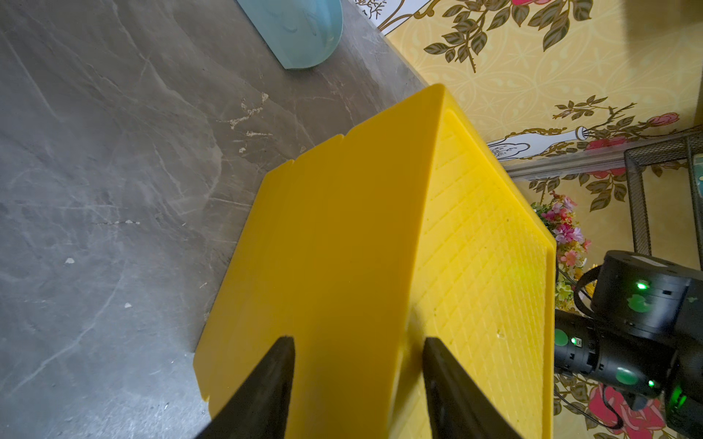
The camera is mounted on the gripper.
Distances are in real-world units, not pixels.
The distance of point (489, 222) from point (83, 181) is about 29.0 cm.
As for point (489, 222) and point (142, 15), the farther away is point (142, 15).
Relative to the camera, point (83, 181) sits at a depth of 18.9 cm.
The camera is separated from point (206, 331) by 22.2 cm.
